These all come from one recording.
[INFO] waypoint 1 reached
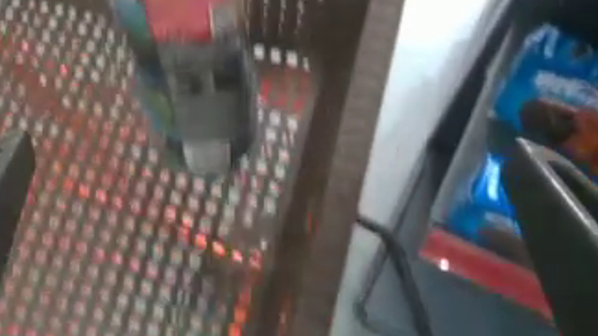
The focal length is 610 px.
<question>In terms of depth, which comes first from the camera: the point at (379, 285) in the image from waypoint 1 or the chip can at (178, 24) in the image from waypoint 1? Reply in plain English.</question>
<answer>Closer: the chip can at (178, 24) in the image from waypoint 1</answer>
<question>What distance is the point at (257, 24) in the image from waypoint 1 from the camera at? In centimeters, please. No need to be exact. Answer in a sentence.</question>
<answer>Its depth is about 39 centimeters.</answer>
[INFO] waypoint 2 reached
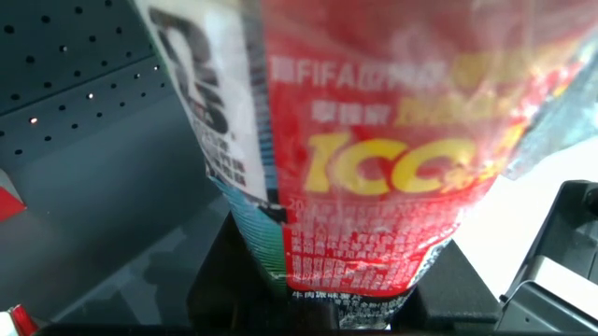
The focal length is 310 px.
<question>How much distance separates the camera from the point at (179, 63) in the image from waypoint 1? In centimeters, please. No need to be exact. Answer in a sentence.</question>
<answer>The camera is 24 centimeters from the point at (179, 63) in the image from waypoint 1.</answer>
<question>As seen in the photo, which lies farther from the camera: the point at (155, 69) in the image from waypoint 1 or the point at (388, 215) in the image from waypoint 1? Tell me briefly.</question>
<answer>Farther: the point at (388, 215) in the image from waypoint 1</answer>
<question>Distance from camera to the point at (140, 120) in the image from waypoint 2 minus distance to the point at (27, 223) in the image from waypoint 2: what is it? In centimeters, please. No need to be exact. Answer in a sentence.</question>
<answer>The point at (140, 120) in the image from waypoint 2 sits 8 centimeters further back.</answer>
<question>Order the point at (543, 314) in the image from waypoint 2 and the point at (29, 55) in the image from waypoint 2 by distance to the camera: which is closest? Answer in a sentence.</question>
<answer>The point at (29, 55) in the image from waypoint 2 is nearer the lens.</answer>
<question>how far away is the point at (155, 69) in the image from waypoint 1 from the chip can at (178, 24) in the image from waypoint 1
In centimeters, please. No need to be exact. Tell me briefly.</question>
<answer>Around 3 centimeters.</answer>
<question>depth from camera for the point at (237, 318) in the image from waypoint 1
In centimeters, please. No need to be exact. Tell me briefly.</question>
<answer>Close to 33 centimeters.</answer>
